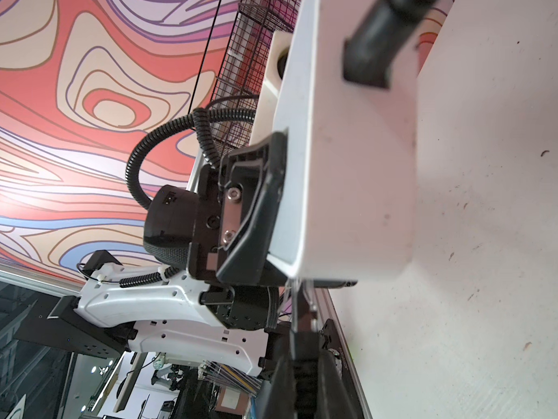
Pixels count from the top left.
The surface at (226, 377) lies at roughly 814 mm from the camera.
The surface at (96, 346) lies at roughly 370 mm from the camera.
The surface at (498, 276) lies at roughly 262 mm from the camera.
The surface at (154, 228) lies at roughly 220 mm from the camera.
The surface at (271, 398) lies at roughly 72 mm from the camera.
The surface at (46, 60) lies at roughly 596 mm from the camera.
